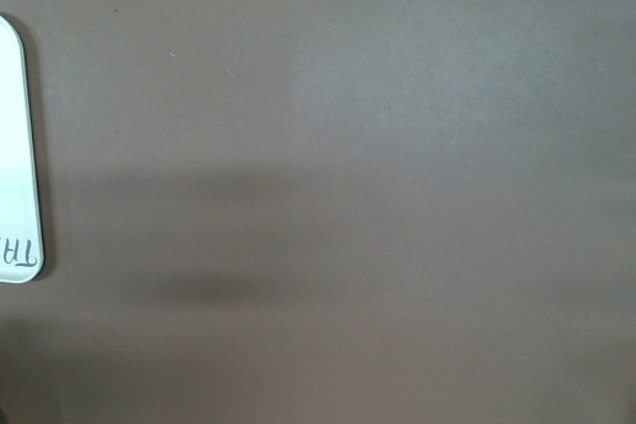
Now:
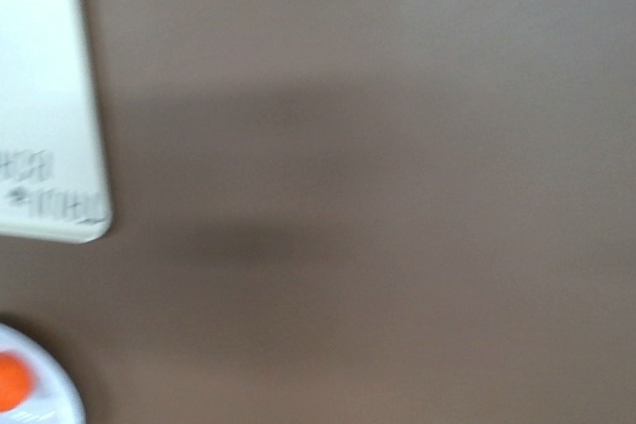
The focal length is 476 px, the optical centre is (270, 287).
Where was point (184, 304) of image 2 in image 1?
[109, 342]
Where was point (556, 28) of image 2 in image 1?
[398, 119]
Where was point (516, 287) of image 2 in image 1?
[390, 317]
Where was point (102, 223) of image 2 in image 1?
[34, 267]
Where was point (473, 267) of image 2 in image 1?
[356, 301]
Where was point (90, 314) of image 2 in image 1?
[17, 354]
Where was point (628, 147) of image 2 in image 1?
[458, 206]
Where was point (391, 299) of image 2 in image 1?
[292, 331]
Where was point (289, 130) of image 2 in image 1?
[202, 188]
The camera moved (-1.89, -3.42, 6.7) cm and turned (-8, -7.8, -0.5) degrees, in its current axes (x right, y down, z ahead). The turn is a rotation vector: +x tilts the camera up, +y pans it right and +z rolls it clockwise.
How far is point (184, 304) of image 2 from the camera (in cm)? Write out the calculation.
In image 1: (109, 342)
Lens distortion: small
Corrected for the turn = (109, 342) rotated by (8, 7.8, 0.5) degrees = (179, 273)
Shift in y = 273 − 304 = -31 px
Pixels from centre = 273 − 287 = -14 px
Depth = (focal length × move down − pixels from centre × move ahead) / shift = (476 × (-3.42) − (-14) × 6.7) / (-31) = (-1627.92 − (-93.8)) / (-31) = -1534.12 / (-31) = 49.5 cm
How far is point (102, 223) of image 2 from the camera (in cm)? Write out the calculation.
In image 1: (34, 267)
Lens distortion: small
Corrected for the turn = (34, 267) rotated by (8, 7.8, 0.5) degrees = (108, 201)
Shift in y = 201 − 223 = -22 px
Pixels from centre = 201 − 287 = -86 px
Depth = (focal length × move down − pixels from centre × move ahead) / shift = (476 × (-3.42) − (-86) × 6.7) / (-22) = (-1627.92 − (-576.2)) / (-22) = -1051.72 / (-22) = 47.8 cm
